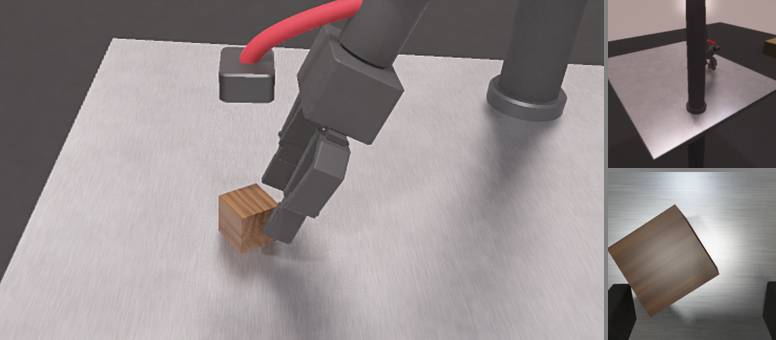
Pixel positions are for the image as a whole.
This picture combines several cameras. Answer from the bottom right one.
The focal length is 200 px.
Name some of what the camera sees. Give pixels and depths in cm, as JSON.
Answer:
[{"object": "cube", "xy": [663, 260], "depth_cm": 8.9}]

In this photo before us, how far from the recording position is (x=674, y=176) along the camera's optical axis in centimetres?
12.4

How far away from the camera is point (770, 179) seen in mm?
118

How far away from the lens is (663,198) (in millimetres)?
125

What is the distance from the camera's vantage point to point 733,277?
122mm

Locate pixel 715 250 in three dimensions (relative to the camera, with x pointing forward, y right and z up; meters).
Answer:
(0.122, 0.015, 0.003)

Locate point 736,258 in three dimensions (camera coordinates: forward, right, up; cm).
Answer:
(12.1, 2.7, -0.2)

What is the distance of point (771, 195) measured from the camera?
4.65 inches

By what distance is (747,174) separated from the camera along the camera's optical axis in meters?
0.12

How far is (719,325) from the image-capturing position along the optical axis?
12.4cm

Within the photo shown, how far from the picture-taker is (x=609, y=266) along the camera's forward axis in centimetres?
12.9
